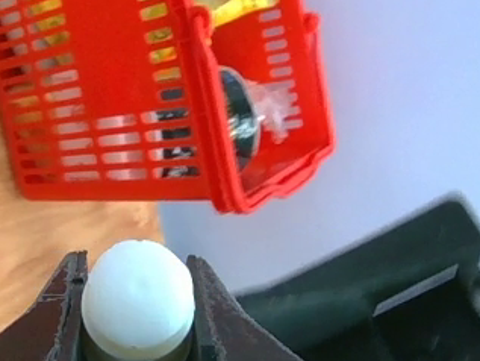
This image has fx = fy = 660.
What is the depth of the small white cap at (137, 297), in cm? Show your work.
True span ≈ 1.8 cm
Edge pixels: (137, 240), (137, 360)
Span in pixels = 360 − 240 = 120 px
Distance = focal length × true span / span in pixels = 660 × 1.8 / 120 = 9.9 cm
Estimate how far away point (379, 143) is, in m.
0.786
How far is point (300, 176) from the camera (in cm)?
63.6
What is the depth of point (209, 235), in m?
0.922
